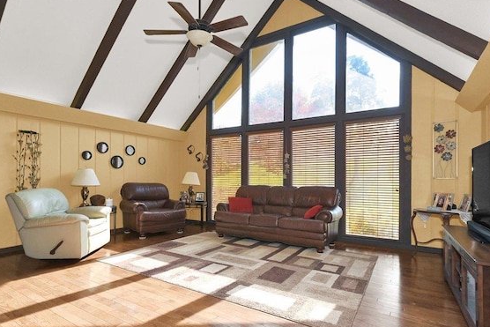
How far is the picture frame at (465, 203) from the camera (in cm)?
381.2
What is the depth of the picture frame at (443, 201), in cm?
417.2
